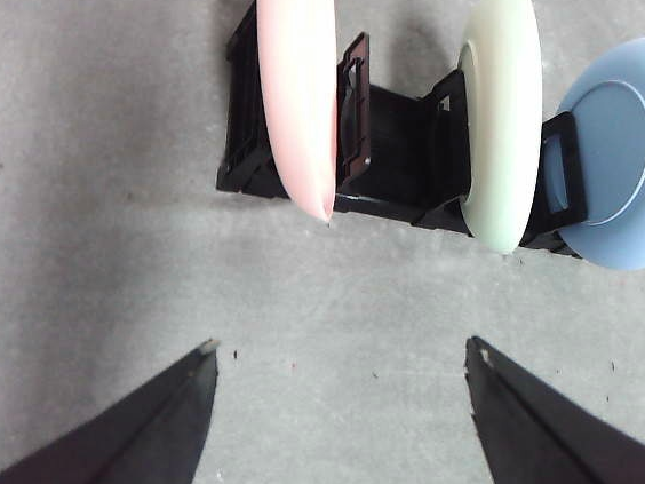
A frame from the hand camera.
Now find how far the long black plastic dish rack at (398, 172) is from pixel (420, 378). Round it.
Best guess: 17 centimetres.
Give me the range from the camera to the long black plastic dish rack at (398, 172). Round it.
It's about 44 centimetres away.
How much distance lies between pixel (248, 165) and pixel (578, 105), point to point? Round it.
Estimated: 31 centimetres.
